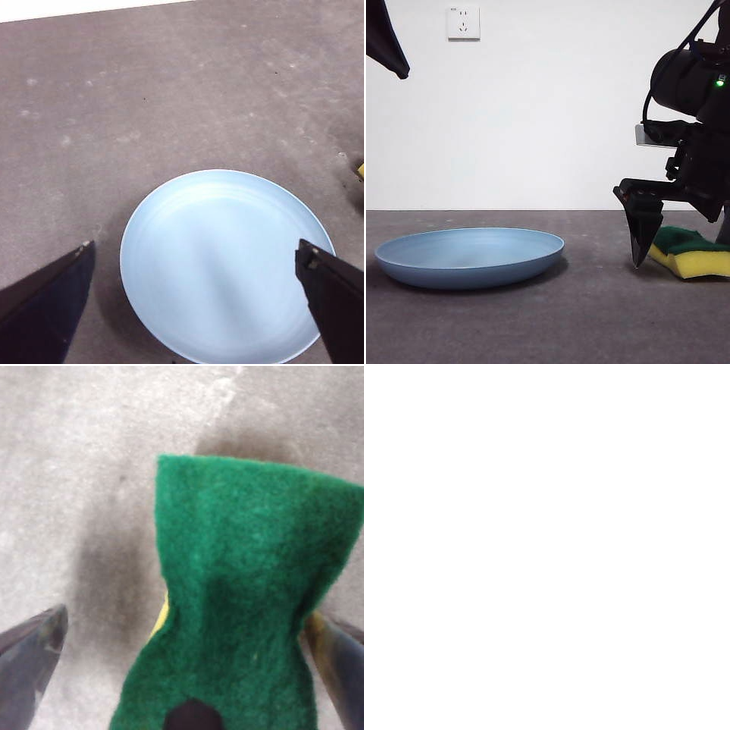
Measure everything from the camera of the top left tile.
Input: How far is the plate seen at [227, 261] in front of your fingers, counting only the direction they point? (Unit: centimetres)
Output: About 17.2 centimetres.
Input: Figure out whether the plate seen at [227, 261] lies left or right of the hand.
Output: Right.
